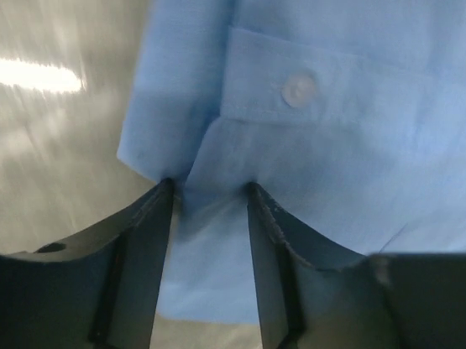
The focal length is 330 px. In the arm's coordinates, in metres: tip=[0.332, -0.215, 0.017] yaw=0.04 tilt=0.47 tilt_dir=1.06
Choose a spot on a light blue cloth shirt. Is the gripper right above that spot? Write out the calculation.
Light blue cloth shirt: pixel (321, 74)
Spot straight below the gripper: (209, 188)
Offset right in the image ≈ 0.045 m
Offset up in the image ≈ 0.051 m
Image right, in the arm's axes = (cos(yaw), sin(yaw)) = (cos(0.04), sin(0.04)) = (0.999, 0.040)
Image up, in the arm's axes = (-sin(yaw), cos(yaw)) = (-0.040, 0.999)
Move = offset right * image right + offset up * image up = 0.045 * (0.999, 0.040) + 0.051 * (-0.040, 0.999) = (0.043, 0.053) m
New position = tip + move = (0.332, -0.215) + (0.043, 0.053) = (0.375, -0.162) m
Length of the move = sqrt(0.043^2 + 0.053^2) = 0.068 m
Lined up (within 0.02 m)? 0.068 >= 0.02, so no
